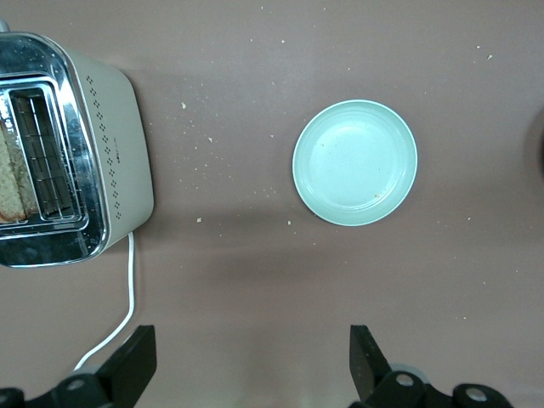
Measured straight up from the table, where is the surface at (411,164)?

about 1.8 centimeters

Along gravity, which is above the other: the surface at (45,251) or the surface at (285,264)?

the surface at (45,251)

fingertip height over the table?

about 39.1 centimeters

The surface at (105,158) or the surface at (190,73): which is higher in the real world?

the surface at (105,158)

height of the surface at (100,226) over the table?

about 17.6 centimeters

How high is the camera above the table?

about 53.8 centimeters

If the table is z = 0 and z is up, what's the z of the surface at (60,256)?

about 18.0 centimeters

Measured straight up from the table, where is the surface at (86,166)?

about 18.0 centimeters

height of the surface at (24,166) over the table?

about 17.7 centimeters

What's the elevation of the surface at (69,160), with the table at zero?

about 18.2 centimeters

